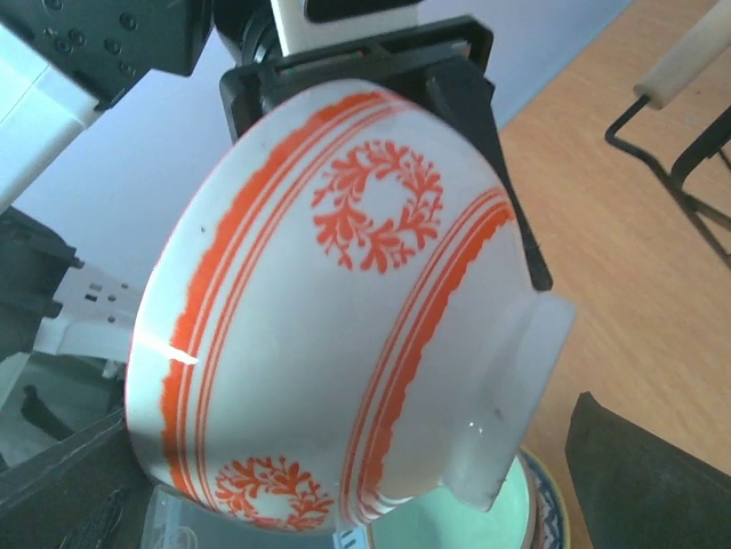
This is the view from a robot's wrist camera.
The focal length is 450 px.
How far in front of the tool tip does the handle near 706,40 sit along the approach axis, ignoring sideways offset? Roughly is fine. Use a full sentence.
The forward distance from the fingertips along the approach axis to the handle near 706,40 is 16 cm.
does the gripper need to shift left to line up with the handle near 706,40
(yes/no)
no
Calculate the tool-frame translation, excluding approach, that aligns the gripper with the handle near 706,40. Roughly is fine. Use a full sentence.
Aligning the claw with the handle near 706,40 in the end effector's frame takes 15 cm to the right and 8 cm up.
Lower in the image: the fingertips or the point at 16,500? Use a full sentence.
The point at 16,500 is lower in the image.
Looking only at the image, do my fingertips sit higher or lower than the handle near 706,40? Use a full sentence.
The fingertips are lower in the image.
